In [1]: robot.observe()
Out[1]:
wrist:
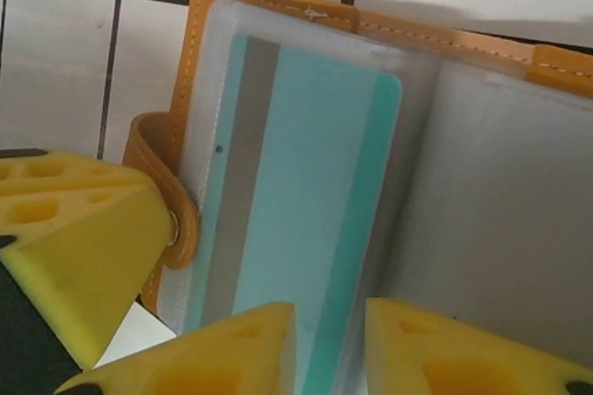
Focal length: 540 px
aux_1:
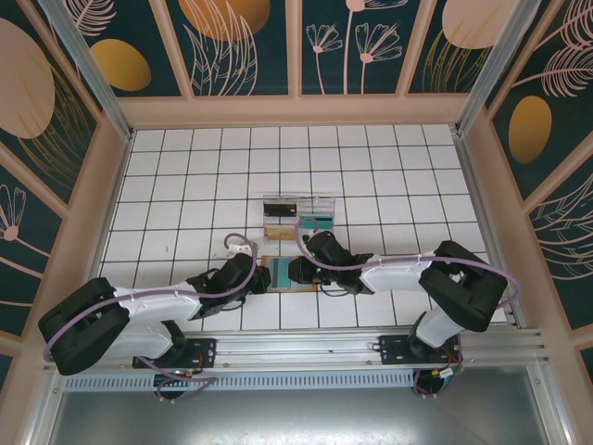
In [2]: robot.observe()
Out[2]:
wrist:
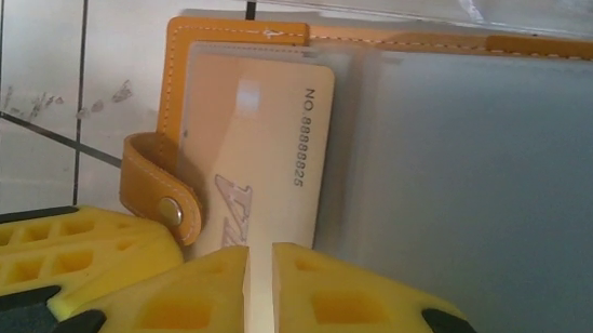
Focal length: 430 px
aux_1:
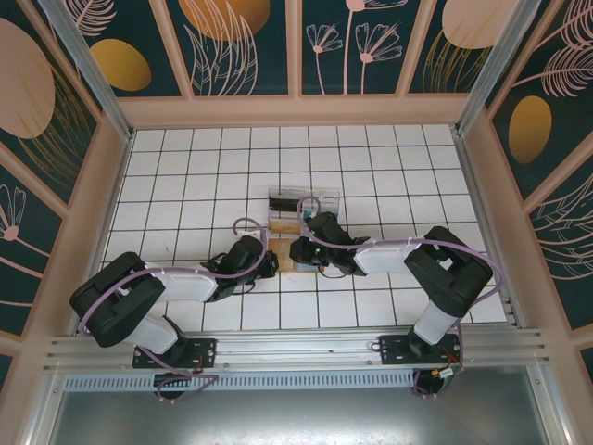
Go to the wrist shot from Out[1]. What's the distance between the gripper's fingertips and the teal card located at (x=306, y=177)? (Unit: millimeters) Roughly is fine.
33

